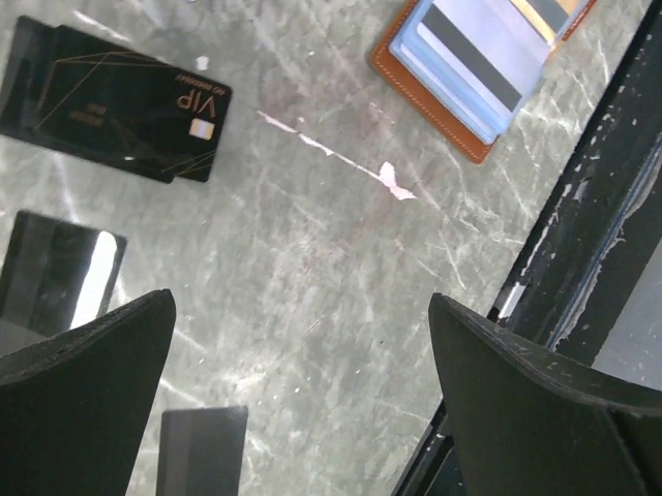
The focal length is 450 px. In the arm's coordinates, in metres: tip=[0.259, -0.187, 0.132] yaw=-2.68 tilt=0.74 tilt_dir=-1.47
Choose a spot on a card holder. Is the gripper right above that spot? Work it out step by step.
Card holder: at (385, 62)
Spot straight below the gripper: (245, 239)
Error right in the picture ≈ 0.084 m
Error up in the picture ≈ 0.103 m
Picture right, in the arm's axes = (cos(yaw), sin(yaw)) = (cos(-2.68), sin(-2.68)) = (-0.895, -0.445)
Picture up, in the arm's axes = (-sin(yaw), cos(yaw)) = (0.445, -0.895)
Move = error right * picture right + error up * picture up = 0.084 * (-0.895, -0.445) + 0.103 * (0.445, -0.895) = (-0.029, -0.130) m
Target = tip + move = (0.259, -0.187) + (-0.029, -0.130) = (0.230, -0.317) m
Distance to move = sqrt((-0.029)^2 + (-0.130)^2) = 0.133 m
Lined up (within 0.02 m)? 0.133 >= 0.02, so no
